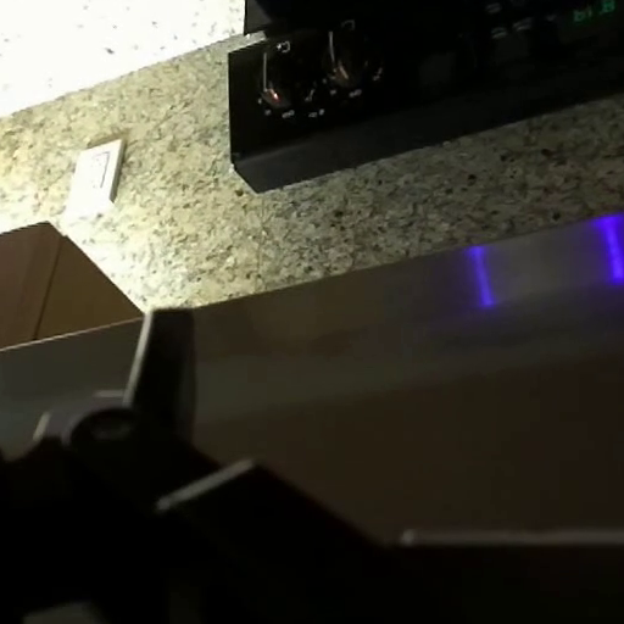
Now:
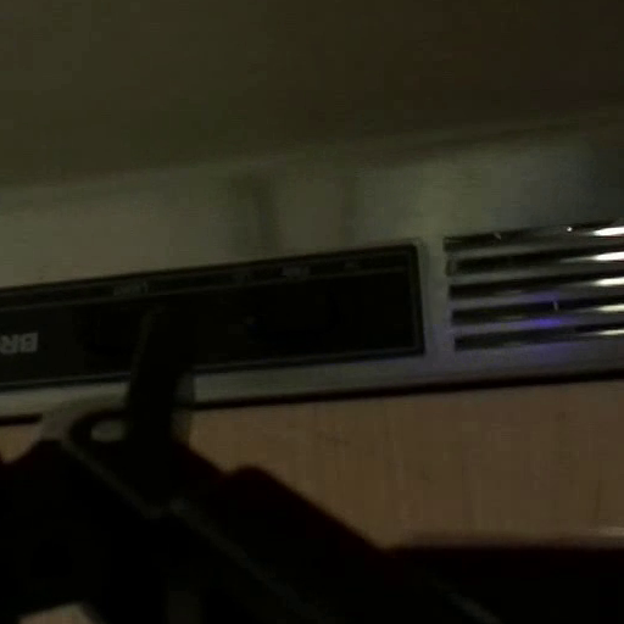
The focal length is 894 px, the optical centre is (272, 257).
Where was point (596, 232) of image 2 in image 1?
out of view
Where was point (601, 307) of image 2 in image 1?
out of view
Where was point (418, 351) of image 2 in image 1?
out of view
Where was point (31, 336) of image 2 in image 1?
out of view
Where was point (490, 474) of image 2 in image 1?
out of view
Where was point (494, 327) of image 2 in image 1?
out of view
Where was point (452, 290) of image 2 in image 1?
out of view
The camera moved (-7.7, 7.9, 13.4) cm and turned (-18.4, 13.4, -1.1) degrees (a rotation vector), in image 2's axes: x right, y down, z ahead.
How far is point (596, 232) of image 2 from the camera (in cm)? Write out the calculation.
In image 1: out of view, so can't triangulate
Depth by eye ≈ 21.9 cm
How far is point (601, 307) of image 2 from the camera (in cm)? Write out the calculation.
In image 1: out of view, so can't triangulate
Depth by eye ≈ 21.2 cm
